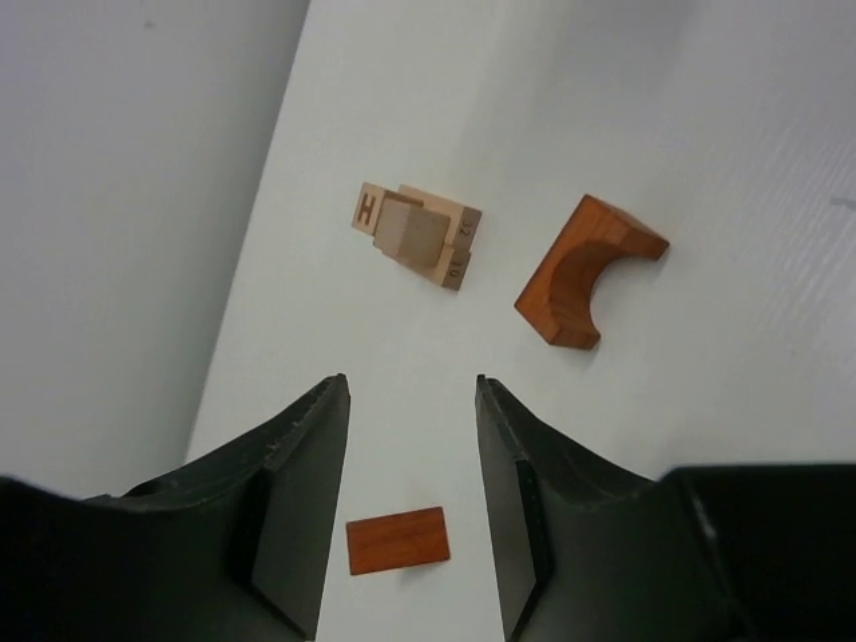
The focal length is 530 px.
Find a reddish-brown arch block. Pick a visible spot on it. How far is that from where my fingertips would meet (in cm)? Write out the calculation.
Where the fingertips would meet: at (409, 387), depth ≈ 14.9 cm
Reddish-brown arch block: at (598, 234), depth ≈ 21.0 cm
Ahead = object depth − fingertip depth = 21.0 − 14.9 = 6.1 cm
Right of the fingertips ≈ 7.3 cm
Down from the fingertips ≈ -5.3 cm
Distance = √(ahead² + right² + down²) = √(6.1² + 7.3² + (-5.3)²) = 10.9 cm
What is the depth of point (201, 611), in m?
0.060
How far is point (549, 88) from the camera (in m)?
0.279
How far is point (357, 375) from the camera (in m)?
0.397
